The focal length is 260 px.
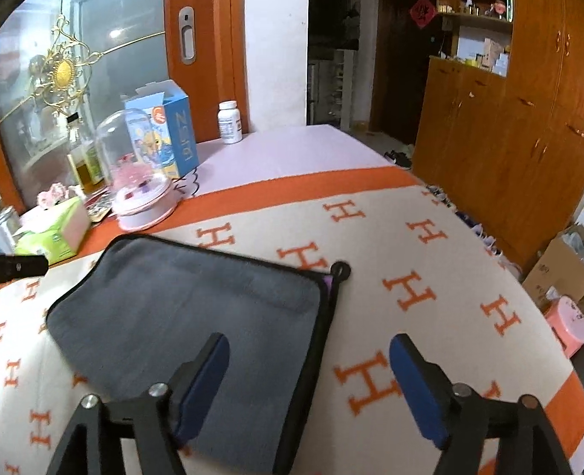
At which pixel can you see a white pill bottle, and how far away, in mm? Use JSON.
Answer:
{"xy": [229, 123], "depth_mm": 561}

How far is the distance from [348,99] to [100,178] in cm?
303.5

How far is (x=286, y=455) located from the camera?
0.118 meters

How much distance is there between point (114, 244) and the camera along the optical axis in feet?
0.942

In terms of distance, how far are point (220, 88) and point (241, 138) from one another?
0.149m

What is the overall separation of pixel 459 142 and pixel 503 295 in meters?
1.751

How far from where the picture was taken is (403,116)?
8.239ft

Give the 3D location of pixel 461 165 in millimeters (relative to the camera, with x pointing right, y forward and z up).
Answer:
(1199, 1542, 554)

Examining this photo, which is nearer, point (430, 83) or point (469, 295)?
point (469, 295)

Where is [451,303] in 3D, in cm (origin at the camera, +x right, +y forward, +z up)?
(16.7, 23.0, -6.6)

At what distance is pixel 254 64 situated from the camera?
21.79 inches

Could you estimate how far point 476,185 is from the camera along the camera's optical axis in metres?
1.446

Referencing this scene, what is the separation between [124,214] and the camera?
325 millimetres

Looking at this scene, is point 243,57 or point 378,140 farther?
point 378,140

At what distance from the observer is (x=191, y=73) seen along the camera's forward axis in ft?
1.734

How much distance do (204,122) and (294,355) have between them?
2.056 feet

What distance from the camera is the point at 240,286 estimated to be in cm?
24.9

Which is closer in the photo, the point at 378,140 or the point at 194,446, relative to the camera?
the point at 194,446
